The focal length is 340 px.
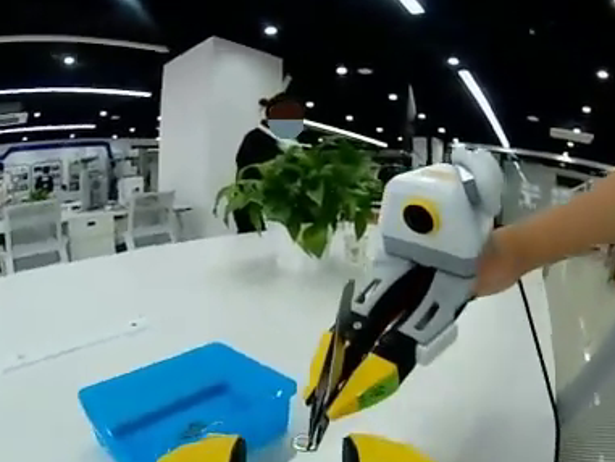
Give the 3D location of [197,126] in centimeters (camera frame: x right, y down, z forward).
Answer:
(-107.9, -107.7, 320.8)

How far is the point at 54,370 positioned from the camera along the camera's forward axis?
316 millimetres

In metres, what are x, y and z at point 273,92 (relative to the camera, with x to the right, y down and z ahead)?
(-0.371, -1.616, 3.727)

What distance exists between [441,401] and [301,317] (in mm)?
290

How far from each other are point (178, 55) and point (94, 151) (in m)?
2.61

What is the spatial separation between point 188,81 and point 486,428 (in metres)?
3.85

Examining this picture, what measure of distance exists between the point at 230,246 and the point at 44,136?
5.42 m

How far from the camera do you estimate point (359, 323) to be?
0.22m

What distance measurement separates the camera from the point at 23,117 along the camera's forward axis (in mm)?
3901

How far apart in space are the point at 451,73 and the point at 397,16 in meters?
1.39

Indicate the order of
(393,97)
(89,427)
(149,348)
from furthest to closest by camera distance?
(393,97) → (149,348) → (89,427)

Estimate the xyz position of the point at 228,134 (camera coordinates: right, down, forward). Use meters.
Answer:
(-0.781, -0.990, 3.301)

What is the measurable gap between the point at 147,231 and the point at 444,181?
289.2 cm

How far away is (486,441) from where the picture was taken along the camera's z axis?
0.827 feet

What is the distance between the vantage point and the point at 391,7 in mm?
2760

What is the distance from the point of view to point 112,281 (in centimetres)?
70.4

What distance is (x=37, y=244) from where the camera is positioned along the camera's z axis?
1831 millimetres

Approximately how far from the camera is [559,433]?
24.5cm

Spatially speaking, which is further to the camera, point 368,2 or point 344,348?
point 368,2

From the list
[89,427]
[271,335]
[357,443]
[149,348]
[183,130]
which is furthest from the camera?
[183,130]

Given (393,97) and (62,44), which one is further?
(393,97)

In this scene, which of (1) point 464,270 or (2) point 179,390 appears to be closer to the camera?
(1) point 464,270

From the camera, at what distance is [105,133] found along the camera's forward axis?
5107 millimetres
